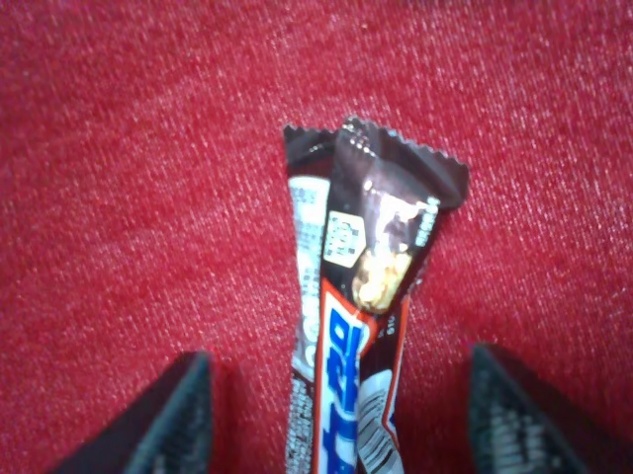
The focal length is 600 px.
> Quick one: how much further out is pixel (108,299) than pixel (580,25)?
My estimate is 25 mm.
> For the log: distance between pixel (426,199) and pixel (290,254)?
Estimated: 45 mm.
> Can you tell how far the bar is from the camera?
About 112 mm.
